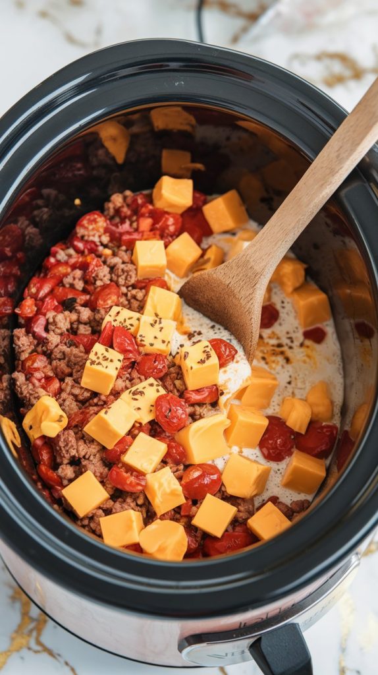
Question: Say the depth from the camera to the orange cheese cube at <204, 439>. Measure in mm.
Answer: 741 millimetres, roughly.

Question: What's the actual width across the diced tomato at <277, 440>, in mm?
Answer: Maybe 23 millimetres.

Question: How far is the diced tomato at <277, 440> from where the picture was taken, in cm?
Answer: That's 76.9 centimetres.

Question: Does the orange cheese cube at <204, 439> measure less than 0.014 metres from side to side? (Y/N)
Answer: N

